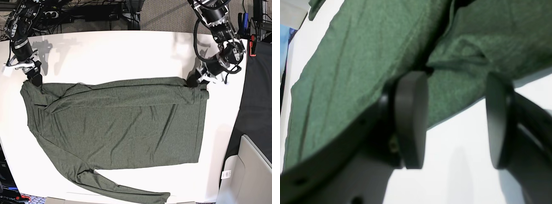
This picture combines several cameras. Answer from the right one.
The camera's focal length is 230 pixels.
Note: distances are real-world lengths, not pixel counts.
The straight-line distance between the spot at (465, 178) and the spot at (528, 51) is 11.4 cm.
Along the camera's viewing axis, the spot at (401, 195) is 24.9 cm out.
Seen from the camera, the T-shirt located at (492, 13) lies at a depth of 19.6 cm.
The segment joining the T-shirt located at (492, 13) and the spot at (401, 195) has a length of 20.3 cm.
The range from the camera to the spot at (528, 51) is 14.8 cm.
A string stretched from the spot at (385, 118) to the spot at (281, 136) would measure 73.4 cm.
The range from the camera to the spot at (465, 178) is 18.9 cm.
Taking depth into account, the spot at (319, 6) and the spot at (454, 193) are 74.3 cm apart.
